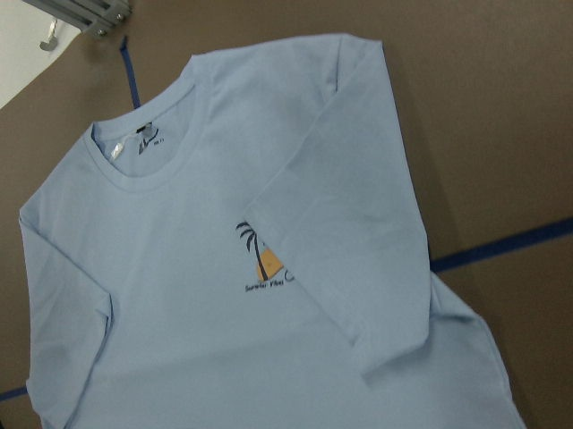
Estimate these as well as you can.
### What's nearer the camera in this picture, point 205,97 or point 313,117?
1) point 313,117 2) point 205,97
1)

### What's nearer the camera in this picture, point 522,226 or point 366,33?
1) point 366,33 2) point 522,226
2)

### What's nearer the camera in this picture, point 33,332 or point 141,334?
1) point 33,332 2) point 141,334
2)

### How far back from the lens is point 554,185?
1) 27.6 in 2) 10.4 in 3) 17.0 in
2)

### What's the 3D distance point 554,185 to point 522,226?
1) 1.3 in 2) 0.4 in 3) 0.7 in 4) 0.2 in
1)

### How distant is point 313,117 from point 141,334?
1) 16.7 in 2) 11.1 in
2)

